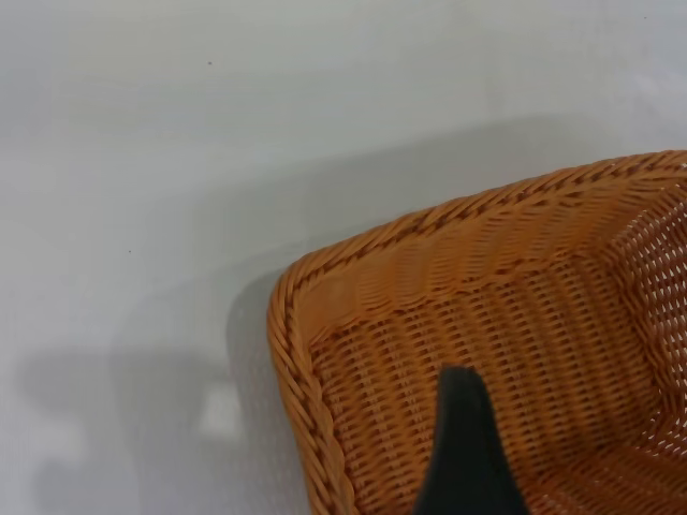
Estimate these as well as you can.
Can you tell how much farther the camera is from the spot at (x=534, y=121) than from the spot at (x=223, y=121), in cm? 7.2 centimetres
Quick sanity check: the spot at (x=404, y=174) more than 24 centimetres out from the camera? yes
Which one is farther, camera-wise: the spot at (x=508, y=19) or the spot at (x=641, y=189)? the spot at (x=508, y=19)
How far away does the spot at (x=427, y=142) sit from the point where this was shot, in cm? 45.0 centimetres
What's the depth to the spot at (x=284, y=124), in cm? 42.1 centimetres
What distance is there between the spot at (x=427, y=142) and the spot at (x=223, y=121), in cm? 13.8 centimetres
Based on this photo, what's the distance between the spot at (x=284, y=124) and the spot at (x=404, y=174), in cm? 8.5 centimetres
